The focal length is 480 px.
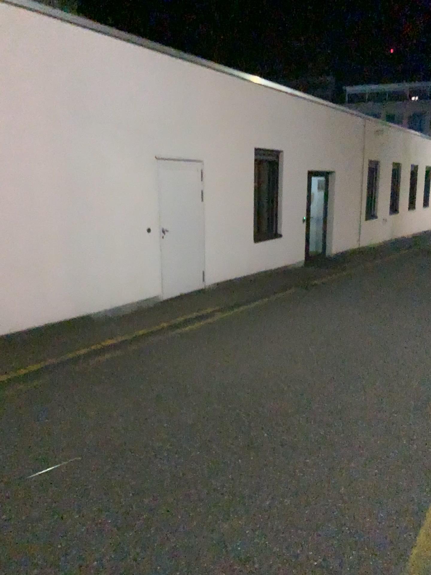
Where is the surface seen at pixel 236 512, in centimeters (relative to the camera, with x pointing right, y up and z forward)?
(10, -114, 238)

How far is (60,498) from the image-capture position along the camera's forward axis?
8.22 ft

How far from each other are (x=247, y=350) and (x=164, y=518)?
2655mm

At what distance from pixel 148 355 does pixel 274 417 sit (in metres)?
1.77

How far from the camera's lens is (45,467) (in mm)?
2803

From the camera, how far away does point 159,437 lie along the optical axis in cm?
313

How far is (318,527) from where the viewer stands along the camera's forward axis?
2258 mm

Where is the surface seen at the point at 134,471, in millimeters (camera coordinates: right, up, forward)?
(-457, -1088, 2742)

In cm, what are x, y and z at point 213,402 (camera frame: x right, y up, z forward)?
(-1, -93, 367)

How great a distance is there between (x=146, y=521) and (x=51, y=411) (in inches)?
60.6

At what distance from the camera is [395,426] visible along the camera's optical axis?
326 centimetres

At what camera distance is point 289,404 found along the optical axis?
363 cm

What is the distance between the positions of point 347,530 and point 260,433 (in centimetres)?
100

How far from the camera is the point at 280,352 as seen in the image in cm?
480

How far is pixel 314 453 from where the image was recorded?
291cm

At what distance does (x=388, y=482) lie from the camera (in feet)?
8.55
